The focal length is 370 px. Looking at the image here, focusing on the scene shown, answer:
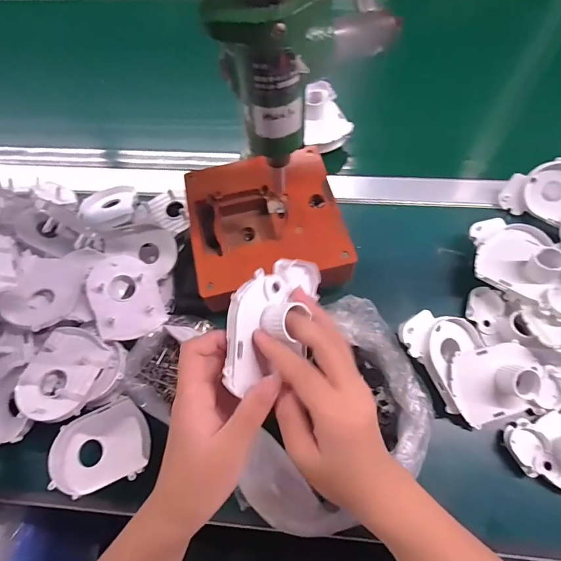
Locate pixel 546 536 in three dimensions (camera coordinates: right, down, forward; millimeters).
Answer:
(224, 215, 314)

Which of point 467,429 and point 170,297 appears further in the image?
point 170,297

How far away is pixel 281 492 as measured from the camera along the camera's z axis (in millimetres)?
310

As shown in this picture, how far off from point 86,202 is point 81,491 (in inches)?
12.27

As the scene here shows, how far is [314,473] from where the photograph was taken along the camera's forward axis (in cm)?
23.1

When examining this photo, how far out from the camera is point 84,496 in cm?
32.4

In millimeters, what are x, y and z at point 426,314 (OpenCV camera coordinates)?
(137, 32, 351)

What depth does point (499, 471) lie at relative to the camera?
337 mm

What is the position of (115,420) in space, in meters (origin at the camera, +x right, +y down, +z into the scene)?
(-0.155, 0.132, 0.352)

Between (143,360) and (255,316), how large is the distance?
170 millimetres

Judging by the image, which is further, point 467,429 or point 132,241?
point 132,241

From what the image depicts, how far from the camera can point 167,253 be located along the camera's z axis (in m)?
0.41

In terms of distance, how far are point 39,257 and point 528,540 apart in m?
0.53

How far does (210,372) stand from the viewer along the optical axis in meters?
0.25

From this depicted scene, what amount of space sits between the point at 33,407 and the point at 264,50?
1.096ft

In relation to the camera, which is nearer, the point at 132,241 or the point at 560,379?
the point at 560,379

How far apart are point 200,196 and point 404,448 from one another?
31.4cm

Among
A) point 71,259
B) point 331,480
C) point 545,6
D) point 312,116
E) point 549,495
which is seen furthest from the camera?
point 545,6

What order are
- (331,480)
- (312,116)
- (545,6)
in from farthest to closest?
(545,6) > (312,116) > (331,480)

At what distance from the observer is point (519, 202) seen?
0.43 metres

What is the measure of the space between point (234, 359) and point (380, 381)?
0.18 metres

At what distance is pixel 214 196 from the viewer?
392 millimetres

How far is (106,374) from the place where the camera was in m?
0.35
